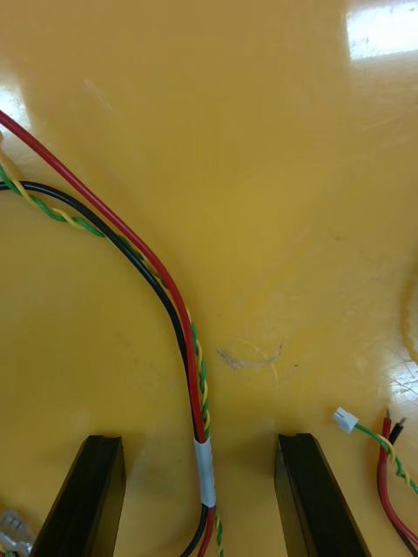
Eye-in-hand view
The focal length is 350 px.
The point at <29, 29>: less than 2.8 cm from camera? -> No
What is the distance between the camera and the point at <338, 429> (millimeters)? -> 100 mm
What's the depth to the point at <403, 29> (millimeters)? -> 71 mm
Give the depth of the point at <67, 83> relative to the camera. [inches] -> 2.9 in
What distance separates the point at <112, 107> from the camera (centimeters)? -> 7.5 cm
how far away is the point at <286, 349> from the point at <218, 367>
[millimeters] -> 19 mm
